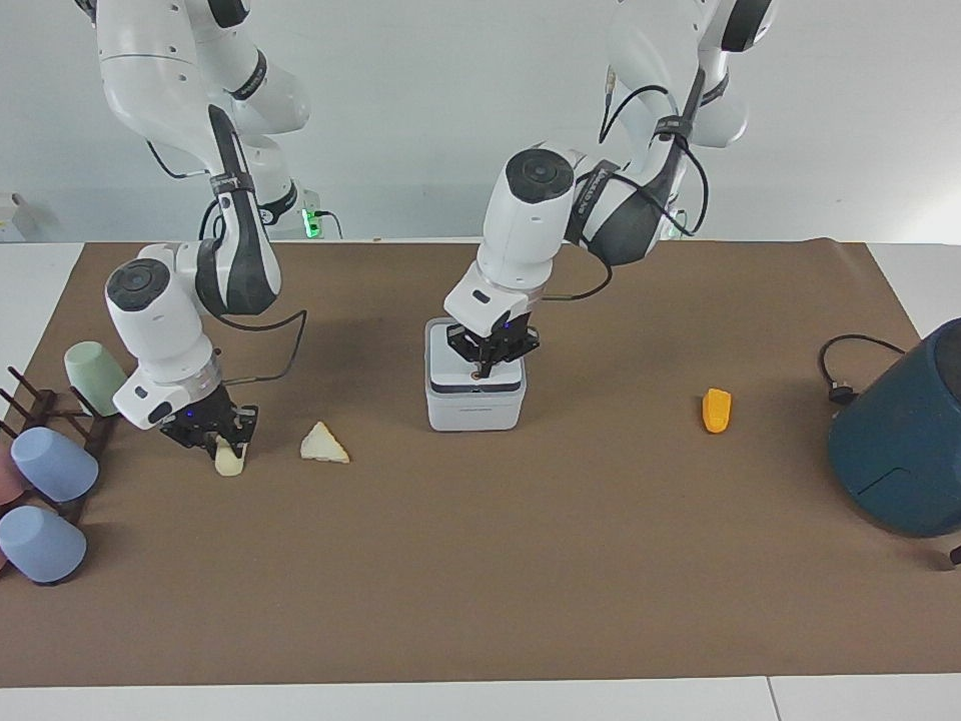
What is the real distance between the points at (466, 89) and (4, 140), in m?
1.299
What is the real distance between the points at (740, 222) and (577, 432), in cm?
146.8
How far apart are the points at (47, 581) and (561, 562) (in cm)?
70.0
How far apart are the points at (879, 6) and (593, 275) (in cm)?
110.6
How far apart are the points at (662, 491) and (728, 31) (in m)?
0.651
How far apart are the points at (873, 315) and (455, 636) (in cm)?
96.5
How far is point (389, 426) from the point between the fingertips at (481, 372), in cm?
19.5
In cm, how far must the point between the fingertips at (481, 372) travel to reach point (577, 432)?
21.2
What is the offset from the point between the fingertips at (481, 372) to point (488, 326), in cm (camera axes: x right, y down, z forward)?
0.1, -5.4, -21.4
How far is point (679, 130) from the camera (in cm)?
68.5
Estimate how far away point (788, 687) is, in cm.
78.4
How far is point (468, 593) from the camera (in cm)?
84.4
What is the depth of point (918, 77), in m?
1.678
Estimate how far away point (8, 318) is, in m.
1.105
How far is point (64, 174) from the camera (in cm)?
181.8
